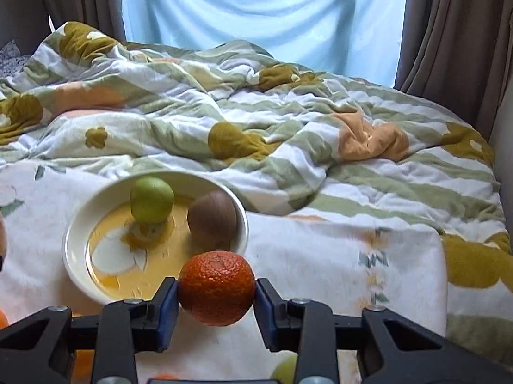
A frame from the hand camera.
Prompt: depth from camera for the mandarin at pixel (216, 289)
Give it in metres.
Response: about 0.121 metres

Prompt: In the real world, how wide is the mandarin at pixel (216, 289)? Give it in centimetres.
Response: about 2.9 centimetres

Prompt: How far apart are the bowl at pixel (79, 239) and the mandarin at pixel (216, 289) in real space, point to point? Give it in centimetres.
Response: about 28.6 centimetres

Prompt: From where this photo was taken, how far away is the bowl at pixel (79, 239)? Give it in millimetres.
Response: about 364 millimetres

